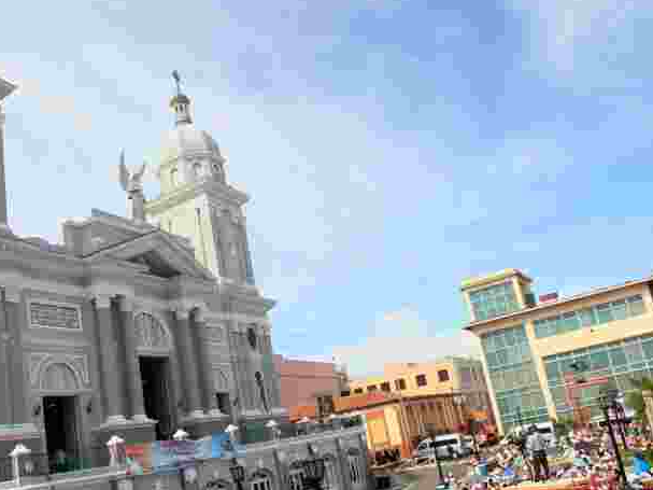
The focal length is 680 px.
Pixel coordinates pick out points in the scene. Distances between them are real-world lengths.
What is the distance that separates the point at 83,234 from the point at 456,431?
52419 millimetres

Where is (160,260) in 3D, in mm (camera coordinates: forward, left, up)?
(33905, 8382, -769)

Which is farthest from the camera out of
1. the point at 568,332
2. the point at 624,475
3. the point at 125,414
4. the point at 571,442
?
the point at 568,332

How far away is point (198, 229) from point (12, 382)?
18.6 m

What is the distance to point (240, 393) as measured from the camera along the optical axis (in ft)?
124

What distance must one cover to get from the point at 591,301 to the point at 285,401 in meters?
31.8

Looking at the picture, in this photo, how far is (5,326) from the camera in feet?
81.3

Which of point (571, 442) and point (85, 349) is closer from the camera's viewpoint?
point (85, 349)

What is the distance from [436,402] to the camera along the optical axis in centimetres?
7027

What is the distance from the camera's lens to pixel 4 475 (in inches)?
857

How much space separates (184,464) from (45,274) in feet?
31.3

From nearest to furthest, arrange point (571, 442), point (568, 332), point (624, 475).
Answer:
point (624, 475), point (571, 442), point (568, 332)

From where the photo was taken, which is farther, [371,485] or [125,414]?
[371,485]

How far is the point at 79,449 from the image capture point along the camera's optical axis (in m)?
26.6

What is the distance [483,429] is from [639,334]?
26444mm

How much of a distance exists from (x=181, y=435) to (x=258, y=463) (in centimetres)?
582

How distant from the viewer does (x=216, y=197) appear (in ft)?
140

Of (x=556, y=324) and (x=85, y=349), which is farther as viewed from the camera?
(x=556, y=324)

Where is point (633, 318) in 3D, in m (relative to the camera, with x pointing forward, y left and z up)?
(52.91, -22.93, -5.54)

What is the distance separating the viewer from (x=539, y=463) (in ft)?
99.4

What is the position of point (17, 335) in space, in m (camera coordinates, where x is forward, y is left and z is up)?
(25.12, 11.74, -3.44)

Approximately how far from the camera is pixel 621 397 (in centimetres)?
5352

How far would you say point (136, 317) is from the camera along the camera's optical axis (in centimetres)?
3153
